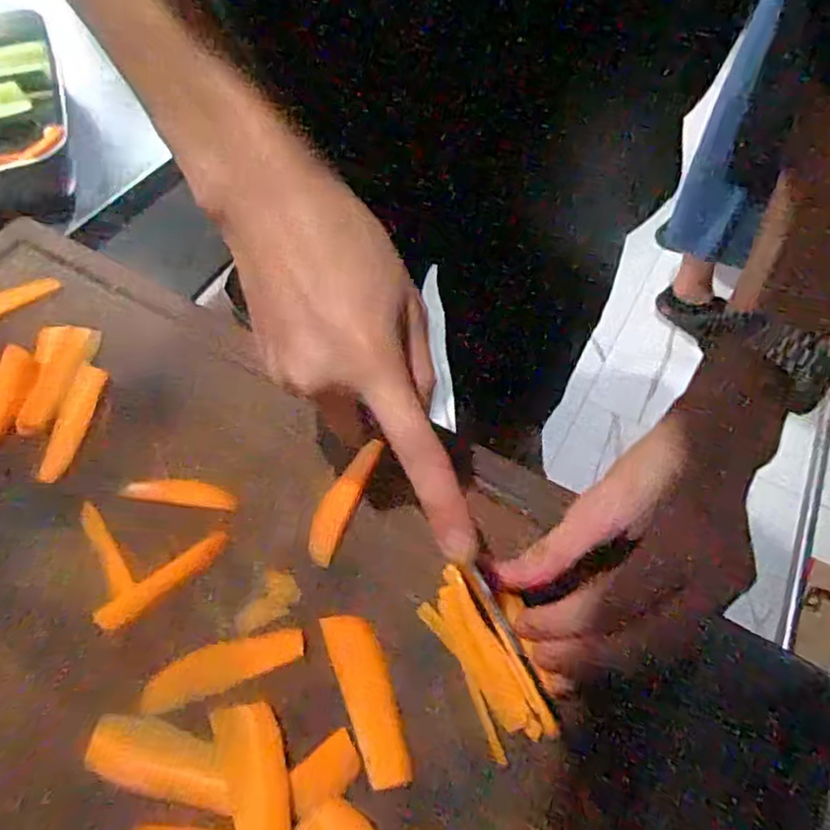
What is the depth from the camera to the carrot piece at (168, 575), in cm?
32.9
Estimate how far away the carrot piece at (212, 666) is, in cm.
30.8
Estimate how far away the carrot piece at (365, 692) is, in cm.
29.8
